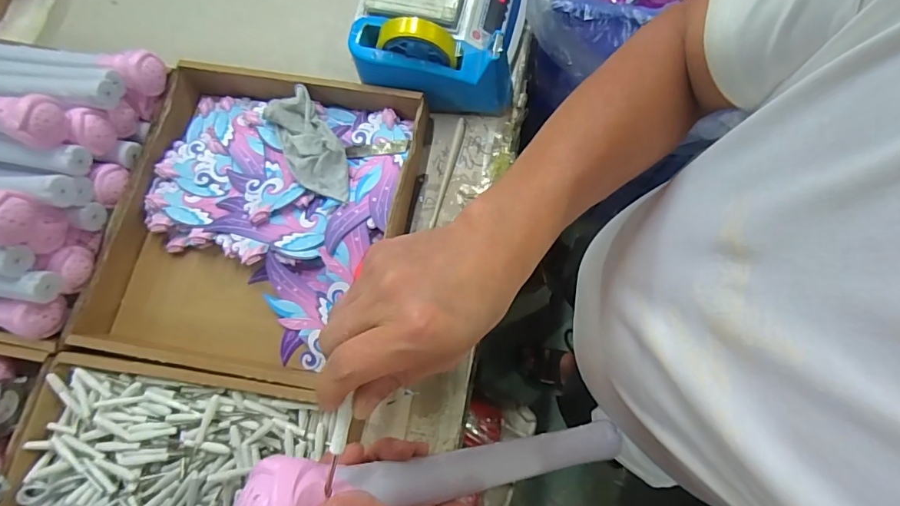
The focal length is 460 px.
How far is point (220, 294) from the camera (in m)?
0.545
